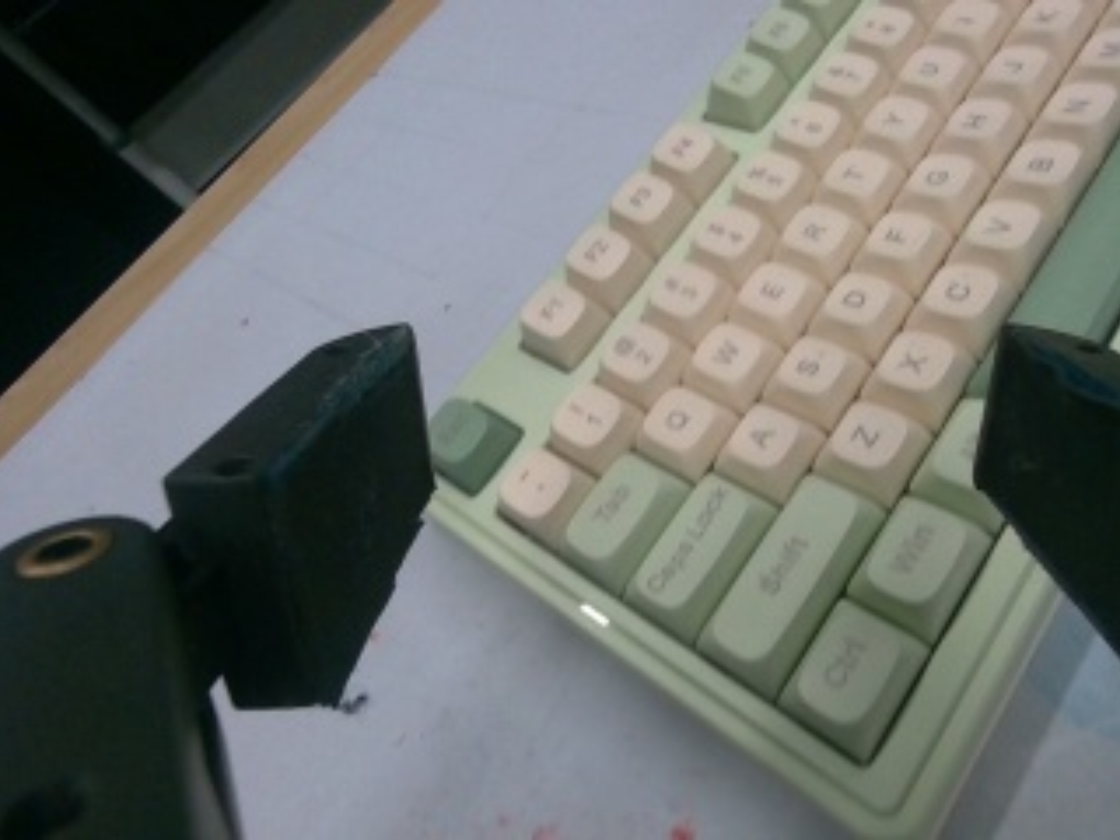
Quick one: depth of the keyboard?
7 inches.
What depth does the camera see the green spacebar at?
6 inches.
